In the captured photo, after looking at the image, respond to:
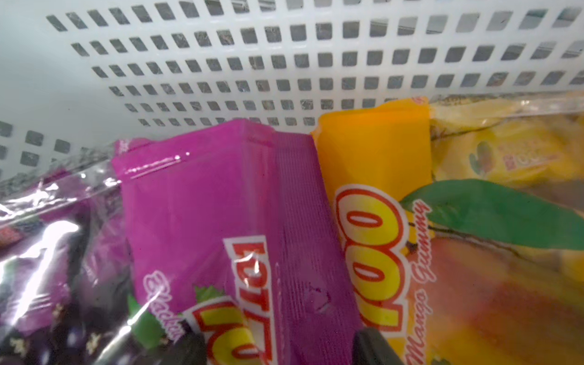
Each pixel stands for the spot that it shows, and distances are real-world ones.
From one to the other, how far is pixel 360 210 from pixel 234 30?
0.299 ft

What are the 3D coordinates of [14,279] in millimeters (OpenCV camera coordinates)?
(-91, 30, 98)

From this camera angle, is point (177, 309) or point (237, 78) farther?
point (237, 78)

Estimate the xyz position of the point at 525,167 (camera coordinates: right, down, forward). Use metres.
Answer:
(0.085, -0.005, 0.118)

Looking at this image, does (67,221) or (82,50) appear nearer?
(67,221)

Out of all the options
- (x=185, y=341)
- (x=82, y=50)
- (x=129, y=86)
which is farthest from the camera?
(x=129, y=86)

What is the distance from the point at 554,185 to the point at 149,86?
0.192 meters

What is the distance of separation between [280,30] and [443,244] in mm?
105

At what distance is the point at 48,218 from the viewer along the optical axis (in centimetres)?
9.9

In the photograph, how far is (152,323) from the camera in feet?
0.309

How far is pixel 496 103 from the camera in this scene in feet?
0.396

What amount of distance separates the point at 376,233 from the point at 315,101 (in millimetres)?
86

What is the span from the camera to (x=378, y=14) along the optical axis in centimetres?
12.8

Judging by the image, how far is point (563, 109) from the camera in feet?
0.386

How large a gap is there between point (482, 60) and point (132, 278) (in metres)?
0.170

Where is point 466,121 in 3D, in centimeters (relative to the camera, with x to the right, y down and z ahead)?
(6.6, -2.2, 12.1)

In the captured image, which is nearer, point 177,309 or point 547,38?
point 177,309

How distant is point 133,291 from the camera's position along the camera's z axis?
0.096 m

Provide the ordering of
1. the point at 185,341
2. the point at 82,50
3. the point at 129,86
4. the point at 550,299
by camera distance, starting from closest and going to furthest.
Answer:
1. the point at 185,341
2. the point at 550,299
3. the point at 82,50
4. the point at 129,86

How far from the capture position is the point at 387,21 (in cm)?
13.3

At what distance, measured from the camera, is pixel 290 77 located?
16.1 cm

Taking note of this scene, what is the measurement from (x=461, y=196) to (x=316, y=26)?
90 millimetres

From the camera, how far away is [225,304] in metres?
0.094
